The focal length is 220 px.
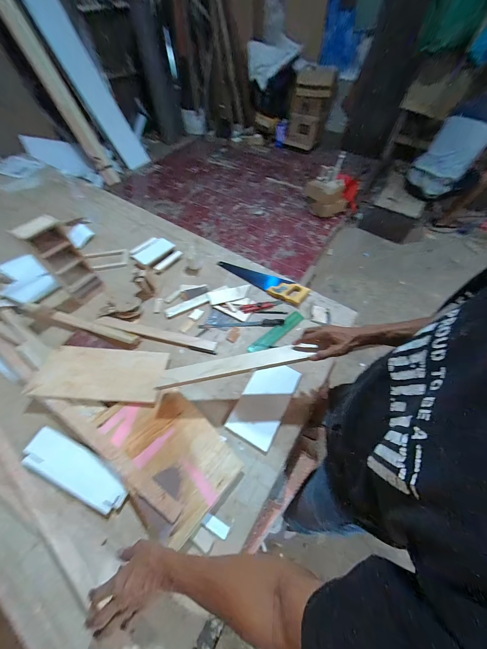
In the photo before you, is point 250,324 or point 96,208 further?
point 96,208

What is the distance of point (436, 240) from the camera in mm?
2095

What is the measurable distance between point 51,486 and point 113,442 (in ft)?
0.538

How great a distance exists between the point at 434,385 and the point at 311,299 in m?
0.658

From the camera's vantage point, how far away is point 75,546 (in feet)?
1.545

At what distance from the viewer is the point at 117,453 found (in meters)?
0.540

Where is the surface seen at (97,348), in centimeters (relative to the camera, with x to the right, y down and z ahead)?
(-47.4, 7.8, 71.5)

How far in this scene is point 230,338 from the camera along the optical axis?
0.776 meters

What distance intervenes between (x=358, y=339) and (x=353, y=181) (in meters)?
2.274

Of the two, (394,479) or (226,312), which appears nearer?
(394,479)

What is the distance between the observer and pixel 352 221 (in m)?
2.126

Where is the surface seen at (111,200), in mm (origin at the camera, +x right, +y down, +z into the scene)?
(-748, -700, 1242)

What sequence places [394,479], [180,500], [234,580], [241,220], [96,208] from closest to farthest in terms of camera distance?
[394,479] → [234,580] → [180,500] → [96,208] → [241,220]

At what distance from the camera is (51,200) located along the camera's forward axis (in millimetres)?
1421

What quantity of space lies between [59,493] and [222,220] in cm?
216.7

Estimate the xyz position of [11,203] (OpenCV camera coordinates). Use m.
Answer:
(-1.408, -0.735, 1.335)

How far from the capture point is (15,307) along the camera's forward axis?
2.672 feet

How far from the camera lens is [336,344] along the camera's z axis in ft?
1.699

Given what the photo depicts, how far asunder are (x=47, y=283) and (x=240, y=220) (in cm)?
172.7

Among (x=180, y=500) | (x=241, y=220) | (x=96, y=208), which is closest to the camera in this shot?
(x=180, y=500)

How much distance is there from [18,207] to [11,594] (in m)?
1.805

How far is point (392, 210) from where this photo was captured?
1.955m
